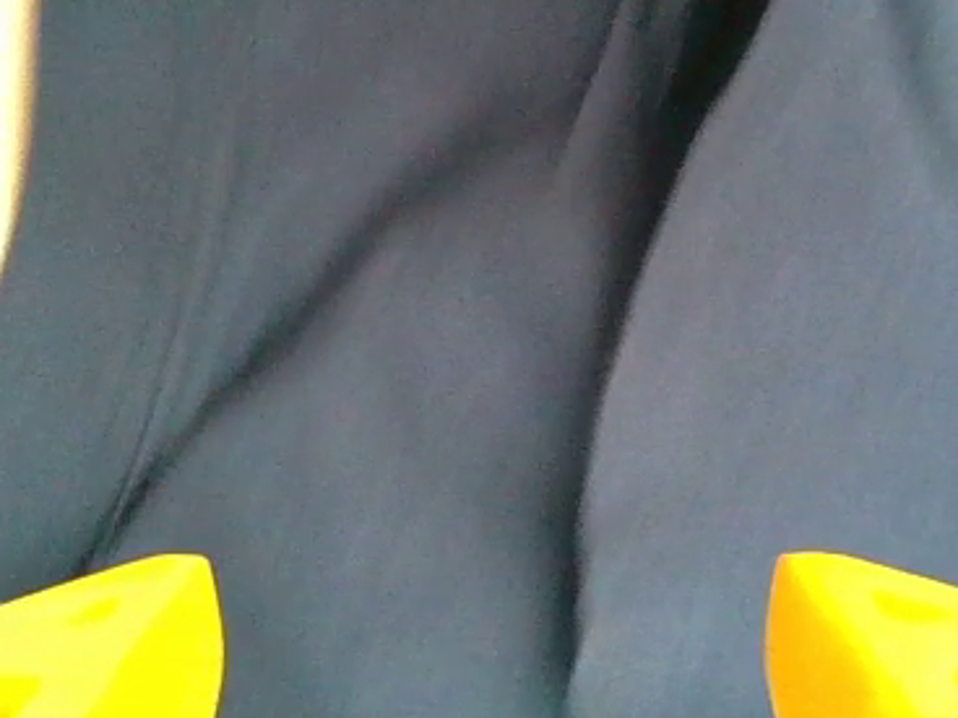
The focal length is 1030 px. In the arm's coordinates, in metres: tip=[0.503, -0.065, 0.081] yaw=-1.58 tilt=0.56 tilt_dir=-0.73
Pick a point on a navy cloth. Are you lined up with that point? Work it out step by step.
Navy cloth: at (404, 310)
Spot straight below the gripper: (339, 459)
Gap right in the image ≈ 0.010 m
Gap up in the image ≈ 0.021 m
Image right, in the arm's axes = (cos(yaw), sin(yaw)) = (cos(-1.58), sin(-1.58)) = (-0.009, -1.000)
Image up, in the arm's axes = (-sin(yaw), cos(yaw)) = (1.000, -0.009)
Move = gap right × image right + gap up × image up = 0.010 × (-0.009, -1.000) + 0.021 × (1.000, -0.009) = (0.021, -0.010) m
Target = tip + move = (0.503, -0.065) + (0.021, -0.010) = (0.524, -0.075) m
Distance to move = √(0.021² + (-0.010)²) = 0.023 m
Lined up (within 0.02 m)? 0.023 ≥ 0.02, so no
